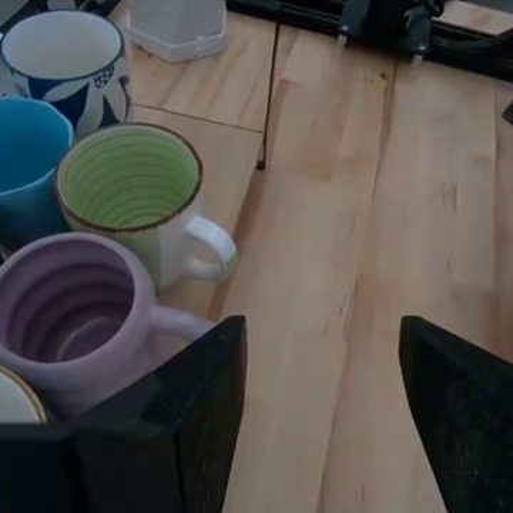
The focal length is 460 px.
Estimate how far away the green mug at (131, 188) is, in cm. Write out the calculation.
Real size ≈ 11.2 cm
Endpoints: (107, 128), (171, 284)
Size in pixels = √((171 - 107)² + (284 - 128)²) = 169 px
Depth = focal length × real size / size in pixels = 460 × 11.2 / 169 = 30.5 cm
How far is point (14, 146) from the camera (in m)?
0.33
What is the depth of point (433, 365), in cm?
8.6
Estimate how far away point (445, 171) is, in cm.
53.6
